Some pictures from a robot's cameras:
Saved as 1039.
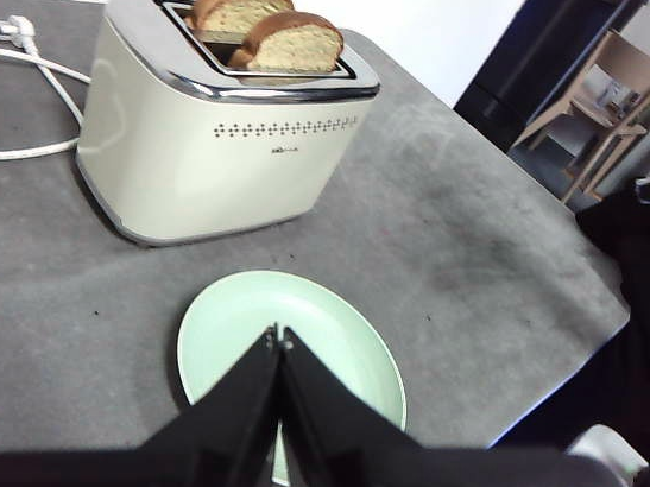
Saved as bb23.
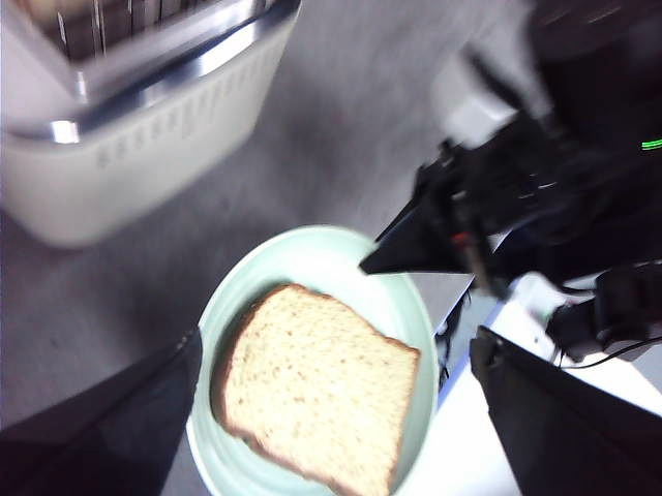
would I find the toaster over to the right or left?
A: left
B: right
A
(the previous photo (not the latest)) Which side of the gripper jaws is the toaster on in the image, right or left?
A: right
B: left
B
